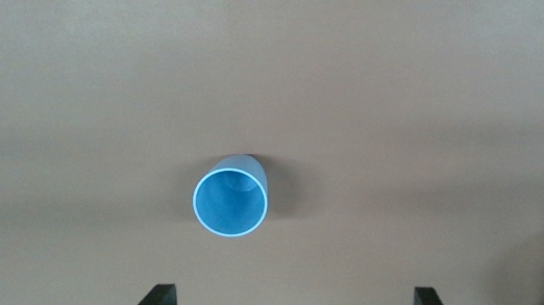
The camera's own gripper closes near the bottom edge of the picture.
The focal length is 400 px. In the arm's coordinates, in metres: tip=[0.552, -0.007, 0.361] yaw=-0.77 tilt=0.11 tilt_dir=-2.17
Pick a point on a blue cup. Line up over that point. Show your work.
Blue cup: at (231, 195)
Going straight down, the gripper lands at: (308, 133)
Gap right in the image ≈ -0.099 m
Gap up in the image ≈ -0.076 m
Image right, in the arm's axes = (cos(yaw), sin(yaw)) = (cos(-0.77), sin(-0.77)) = (0.718, -0.696)
Image up, in the arm's axes = (-sin(yaw), cos(yaw)) = (0.696, 0.718)
Move = gap right · image right + gap up · image up = -0.099 · (0.718, -0.696) + (-0.076) · (0.696, 0.718) = (-0.124, 0.014) m
Target = tip + move = (0.552, -0.007) + (-0.124, 0.014) = (0.428, 0.007) m
Distance to move = √((-0.124)² + 0.014²) = 0.125 m
Lined up to begin with (within 0.02 m)? 0.125 ≥ 0.02, so no
